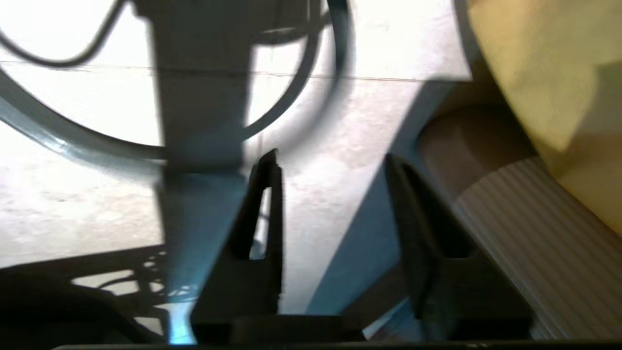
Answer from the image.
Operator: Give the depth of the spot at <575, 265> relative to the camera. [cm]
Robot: about 26.5 cm
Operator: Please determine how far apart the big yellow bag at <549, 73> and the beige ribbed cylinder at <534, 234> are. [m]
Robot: about 0.145 m
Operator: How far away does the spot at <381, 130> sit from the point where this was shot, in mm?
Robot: about 402 mm
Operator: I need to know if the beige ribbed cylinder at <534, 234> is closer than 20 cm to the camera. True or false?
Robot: false
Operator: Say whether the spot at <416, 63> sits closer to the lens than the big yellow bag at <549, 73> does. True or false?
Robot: false
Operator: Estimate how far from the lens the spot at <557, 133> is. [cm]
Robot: about 27.7 cm
